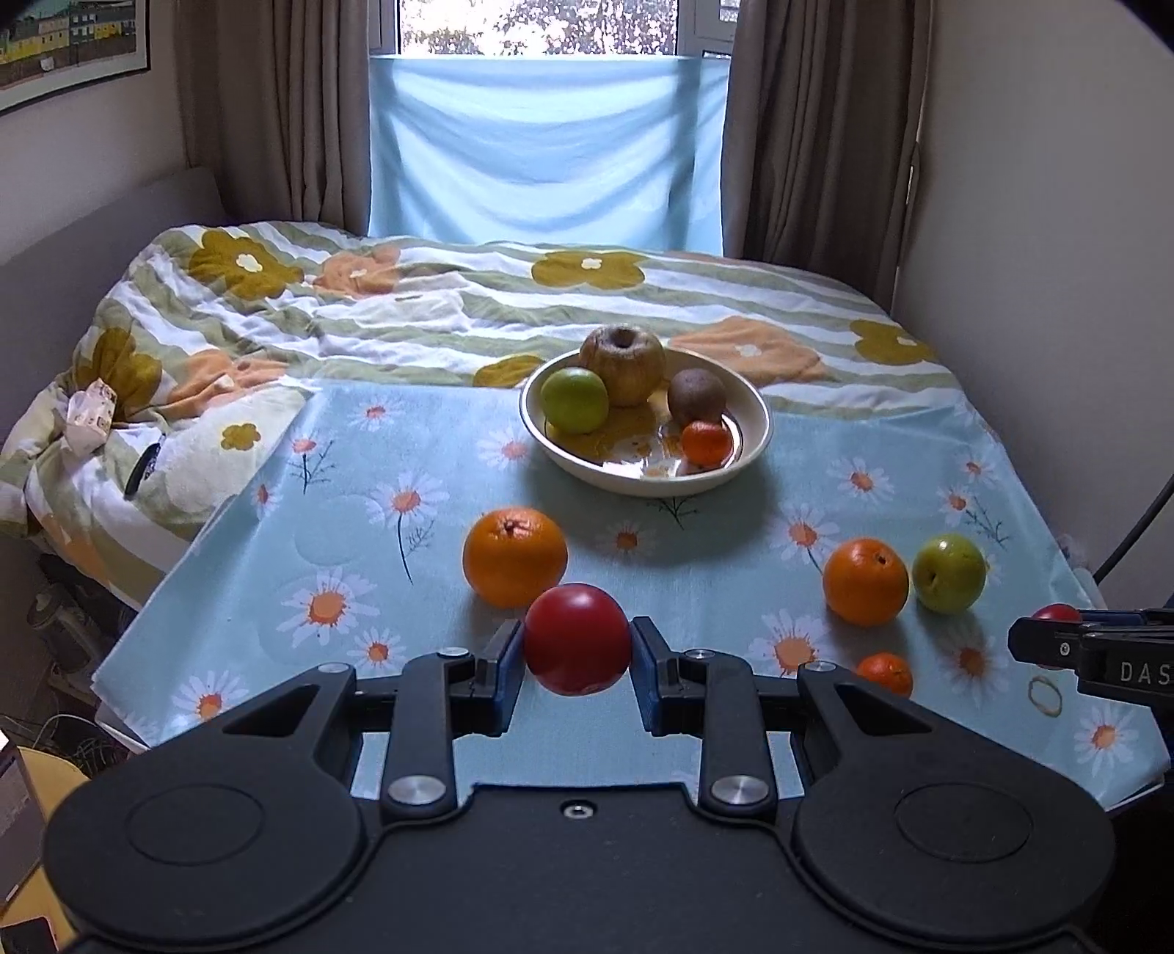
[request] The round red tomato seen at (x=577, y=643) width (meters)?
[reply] ~0.028m
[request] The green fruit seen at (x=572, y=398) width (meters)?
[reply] ~0.052m
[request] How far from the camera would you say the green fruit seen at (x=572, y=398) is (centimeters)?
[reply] ~40.5cm
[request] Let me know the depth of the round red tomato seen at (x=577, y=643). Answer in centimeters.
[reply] ~13.5cm
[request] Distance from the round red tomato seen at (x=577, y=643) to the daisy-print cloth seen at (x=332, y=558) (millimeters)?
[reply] ~267mm
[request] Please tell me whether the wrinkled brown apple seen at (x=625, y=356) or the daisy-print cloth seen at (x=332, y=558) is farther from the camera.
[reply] the wrinkled brown apple
